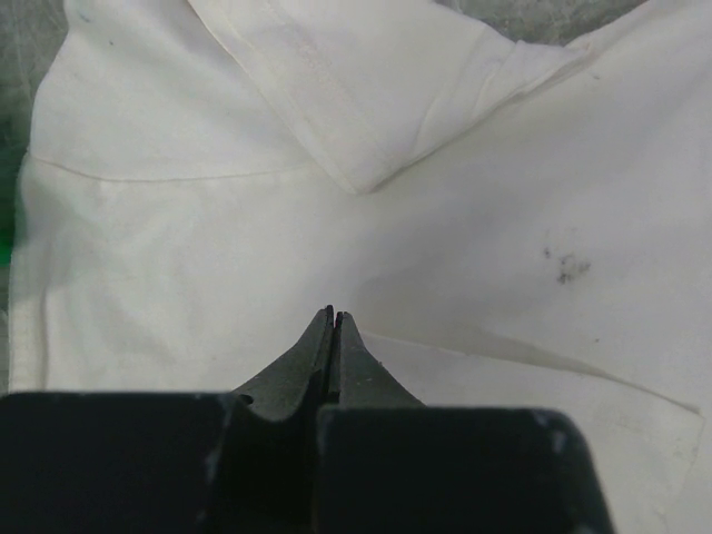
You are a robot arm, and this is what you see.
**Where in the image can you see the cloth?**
(223,200)

